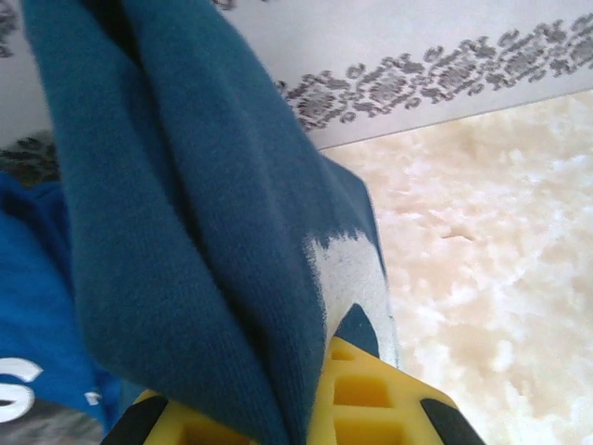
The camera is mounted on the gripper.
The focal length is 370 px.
What depth does the camera see the spot at <478, 31> at? 25.7 cm
Give the depth of the spot at <361, 65> relative to the camera. 26.1 cm
The spot at <361, 65> is how far from the spot at <478, 31>? 8.6 cm
how far apart the spot at <574, 124> and the spot at <208, 117> 42.3 cm
Check which of the spot at <574, 124> and the spot at <535, 333> is farther from the camera. The spot at <574, 124>
Please determine how far apart the spot at <535, 333> and the spot at <474, 56> are. 22.9 cm
From this vantage point, how far off is the spot at <160, 18>? 7.1 cm
Compute the depth of the spot at <208, 117> in camera coordinates. 6.7 cm
